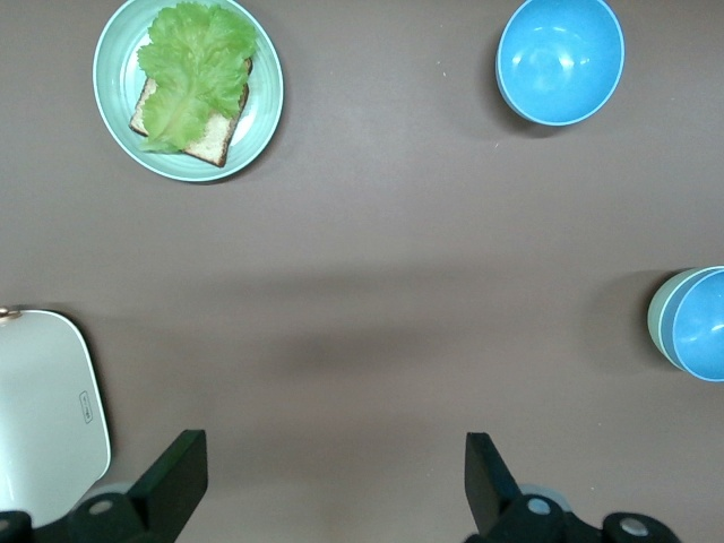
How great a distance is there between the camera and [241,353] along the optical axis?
1.795 ft

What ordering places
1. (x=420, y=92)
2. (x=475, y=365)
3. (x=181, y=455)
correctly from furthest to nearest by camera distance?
(x=475, y=365), (x=420, y=92), (x=181, y=455)

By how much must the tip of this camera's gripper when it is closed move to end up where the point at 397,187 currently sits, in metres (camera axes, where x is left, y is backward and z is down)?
(-0.048, -0.353, -0.167)

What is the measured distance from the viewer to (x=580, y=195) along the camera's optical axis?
52.9 cm

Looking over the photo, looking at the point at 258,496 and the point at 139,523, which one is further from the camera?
the point at 258,496

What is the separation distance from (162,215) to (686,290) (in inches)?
24.16

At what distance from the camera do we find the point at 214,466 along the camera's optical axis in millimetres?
577

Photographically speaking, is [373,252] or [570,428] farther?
[570,428]

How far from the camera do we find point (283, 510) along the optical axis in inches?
23.41

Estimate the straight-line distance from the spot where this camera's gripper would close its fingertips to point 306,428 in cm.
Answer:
43.4

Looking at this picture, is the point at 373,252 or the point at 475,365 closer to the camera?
the point at 373,252

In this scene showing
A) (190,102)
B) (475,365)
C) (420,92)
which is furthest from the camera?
(475,365)

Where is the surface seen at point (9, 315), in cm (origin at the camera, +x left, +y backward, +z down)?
(40.5, -49.4, 4.4)

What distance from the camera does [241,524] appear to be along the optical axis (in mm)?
597

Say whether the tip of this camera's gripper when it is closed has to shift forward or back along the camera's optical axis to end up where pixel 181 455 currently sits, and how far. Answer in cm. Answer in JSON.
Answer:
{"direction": "back", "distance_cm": 3.3}

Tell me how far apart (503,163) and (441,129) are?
0.277ft

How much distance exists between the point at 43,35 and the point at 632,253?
2.381ft

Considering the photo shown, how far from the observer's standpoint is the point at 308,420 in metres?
0.569

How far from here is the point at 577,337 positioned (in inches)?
22.21

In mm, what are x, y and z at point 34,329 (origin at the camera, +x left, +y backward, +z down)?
(362, -474, 58)

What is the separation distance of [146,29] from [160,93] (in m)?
0.083

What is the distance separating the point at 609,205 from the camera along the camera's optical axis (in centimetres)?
53.3

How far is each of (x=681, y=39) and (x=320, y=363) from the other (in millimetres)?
570

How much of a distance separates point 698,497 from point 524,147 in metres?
0.555

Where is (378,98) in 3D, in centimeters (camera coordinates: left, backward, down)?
(-1.5, -49.8, -20.2)

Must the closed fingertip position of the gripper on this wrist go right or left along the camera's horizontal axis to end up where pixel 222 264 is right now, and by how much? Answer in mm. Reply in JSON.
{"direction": "left", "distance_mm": 161}

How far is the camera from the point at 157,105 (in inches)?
17.76
